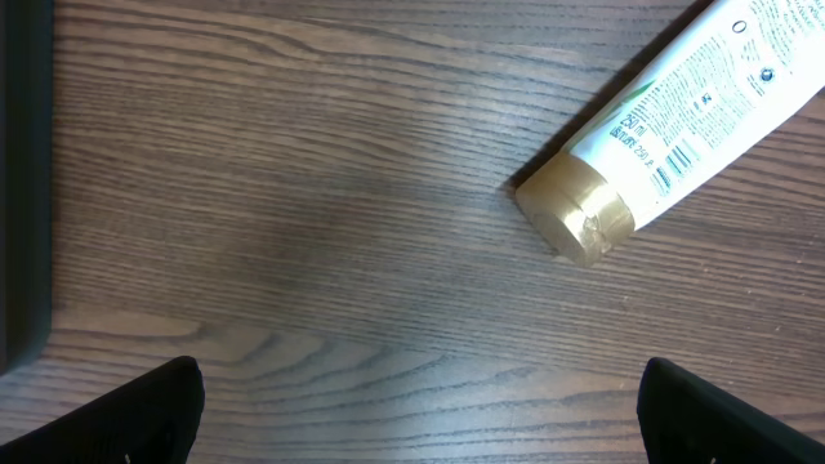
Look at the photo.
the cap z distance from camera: 0.17 metres
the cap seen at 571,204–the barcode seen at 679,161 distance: 0.05 metres
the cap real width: 0.04 metres
